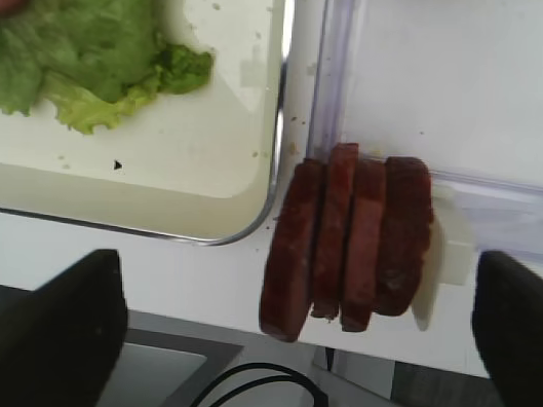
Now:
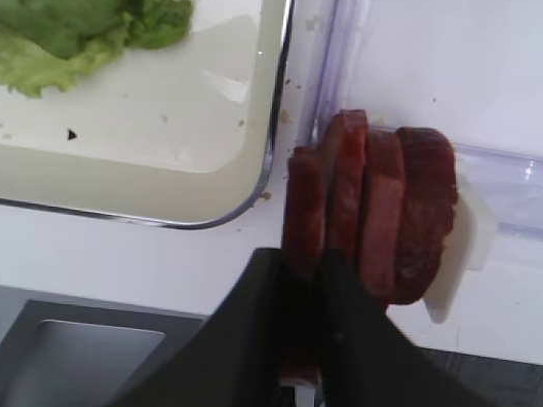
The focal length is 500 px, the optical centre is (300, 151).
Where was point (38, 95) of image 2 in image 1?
[91, 132]
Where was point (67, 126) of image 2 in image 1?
[114, 158]
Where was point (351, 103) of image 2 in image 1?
[349, 137]
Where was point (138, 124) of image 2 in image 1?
[170, 156]
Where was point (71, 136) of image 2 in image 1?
[117, 166]
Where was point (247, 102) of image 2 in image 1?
[260, 135]
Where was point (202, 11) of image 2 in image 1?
[221, 62]
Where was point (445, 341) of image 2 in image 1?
[452, 362]
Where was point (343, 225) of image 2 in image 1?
[323, 236]
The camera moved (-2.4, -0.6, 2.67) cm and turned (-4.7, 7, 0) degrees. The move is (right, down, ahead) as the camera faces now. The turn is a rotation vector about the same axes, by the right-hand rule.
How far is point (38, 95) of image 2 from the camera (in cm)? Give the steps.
Match in image 1: (91, 132)
Lens distortion: small
Corrected for the turn = (91, 132) rotated by (4.7, -7, 0) degrees = (13, 88)
Shift in x = 13 - 38 = -25 px
Pixels from centre = 13 - 300 = -287 px
Depth = (focal length * move right - pixels from centre * move ahead) / shift = (500 * (-2.4) - (-287) * 2.67) / (-25) = (-1200 - (-766.29)) / (-25) = -433.71 / (-25) = 17.3 cm
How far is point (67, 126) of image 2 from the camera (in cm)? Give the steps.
Match in image 1: (114, 158)
Lens distortion: small
Corrected for the turn = (114, 158) rotated by (4.7, -7, 0) degrees = (40, 116)
Shift in x = 40 - 67 = -27 px
Pixels from centre = 40 - 300 = -260 px
Depth = (focal length * move right - pixels from centre * move ahead) / shift = (500 * (-2.4) - (-260) * 2.67) / (-27) = (-1200 - (-694.2)) / (-27) = -505.8 / (-27) = 18.7 cm
